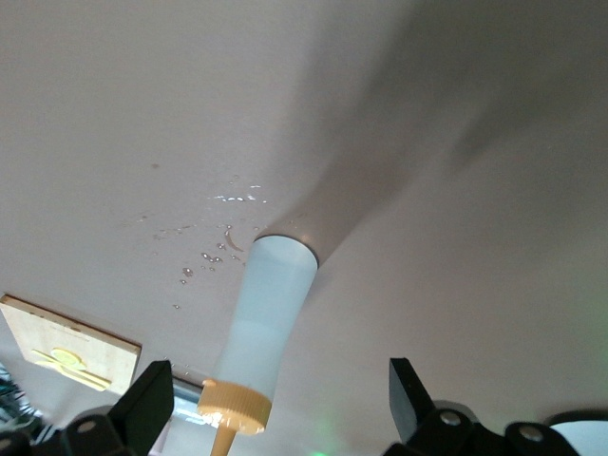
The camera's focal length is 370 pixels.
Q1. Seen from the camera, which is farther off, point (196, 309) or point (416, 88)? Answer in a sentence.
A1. It would be point (196, 309).

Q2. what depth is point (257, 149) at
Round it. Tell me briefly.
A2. 0.28m, roughly.

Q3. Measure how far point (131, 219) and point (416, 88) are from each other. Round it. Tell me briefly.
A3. About 0.31m apart.

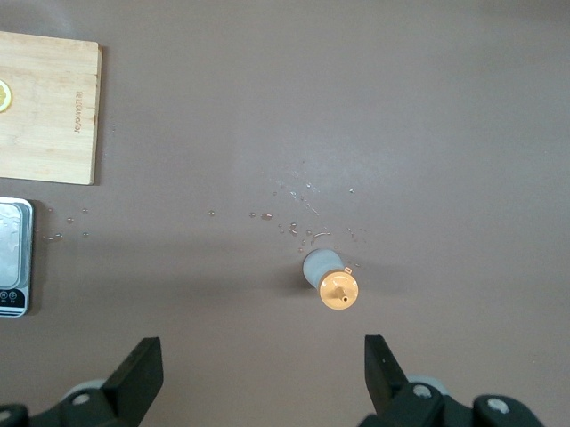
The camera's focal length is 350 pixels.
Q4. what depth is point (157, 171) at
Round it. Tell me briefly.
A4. 0.61m, roughly.

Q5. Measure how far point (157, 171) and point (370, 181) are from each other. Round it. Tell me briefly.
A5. About 0.38m apart.

